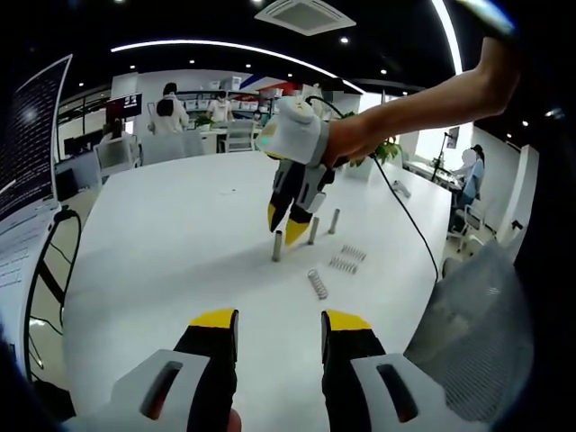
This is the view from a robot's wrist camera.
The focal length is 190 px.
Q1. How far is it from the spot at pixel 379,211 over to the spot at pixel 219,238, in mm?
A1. 508 millimetres

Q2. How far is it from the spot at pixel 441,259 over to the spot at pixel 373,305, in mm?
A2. 308 millimetres

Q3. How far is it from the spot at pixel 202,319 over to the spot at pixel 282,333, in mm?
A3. 162 millimetres

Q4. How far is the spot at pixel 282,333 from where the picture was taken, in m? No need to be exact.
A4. 0.21 metres

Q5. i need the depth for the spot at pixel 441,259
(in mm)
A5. 375 millimetres

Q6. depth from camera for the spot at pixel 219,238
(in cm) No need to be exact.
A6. 37 centimetres

